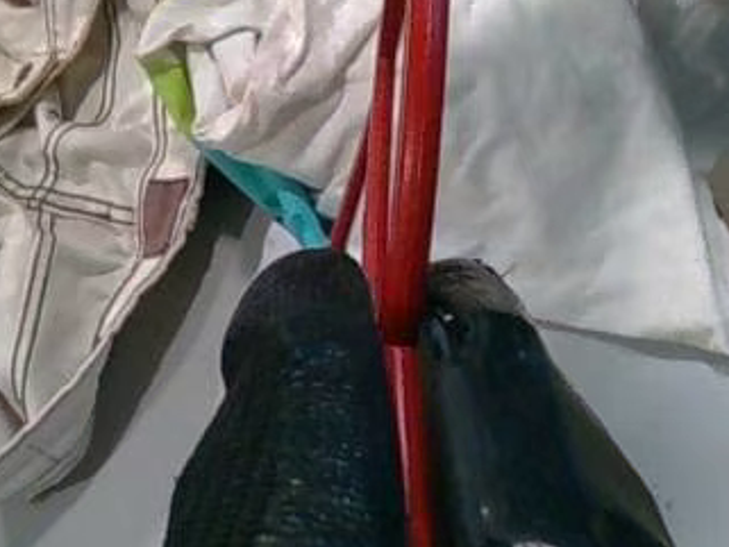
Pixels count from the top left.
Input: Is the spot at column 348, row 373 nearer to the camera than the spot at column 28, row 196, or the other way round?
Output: The spot at column 348, row 373
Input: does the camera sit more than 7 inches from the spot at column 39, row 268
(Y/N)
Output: Y
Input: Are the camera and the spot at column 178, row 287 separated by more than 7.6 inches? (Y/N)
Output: Y
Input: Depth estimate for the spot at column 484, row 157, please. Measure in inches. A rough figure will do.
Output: 13 inches
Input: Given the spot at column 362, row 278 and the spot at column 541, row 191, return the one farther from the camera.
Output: The spot at column 541, row 191
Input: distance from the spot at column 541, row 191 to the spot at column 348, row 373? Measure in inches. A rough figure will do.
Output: 10 inches
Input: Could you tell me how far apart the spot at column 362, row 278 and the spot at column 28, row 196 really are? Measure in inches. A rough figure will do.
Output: 15 inches
